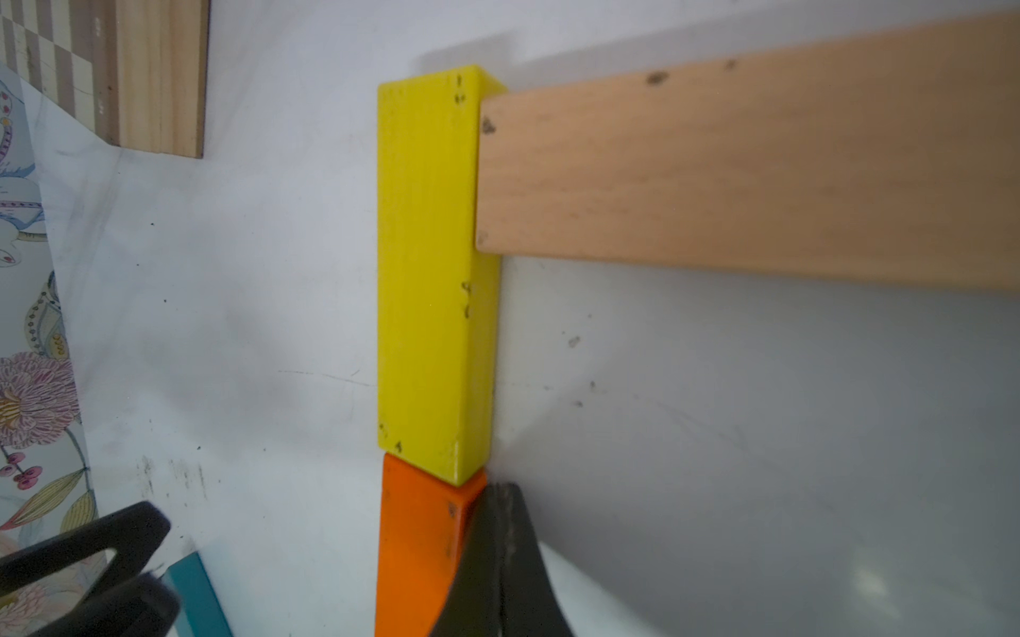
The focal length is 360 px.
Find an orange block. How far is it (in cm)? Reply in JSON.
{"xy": [426, 507], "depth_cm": 9.0}
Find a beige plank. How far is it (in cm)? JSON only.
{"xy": [830, 157], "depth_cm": 4.7}
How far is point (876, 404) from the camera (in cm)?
5.8
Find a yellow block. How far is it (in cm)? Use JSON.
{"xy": [437, 277], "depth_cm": 8.0}
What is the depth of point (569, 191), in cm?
6.5
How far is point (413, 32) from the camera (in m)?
0.095
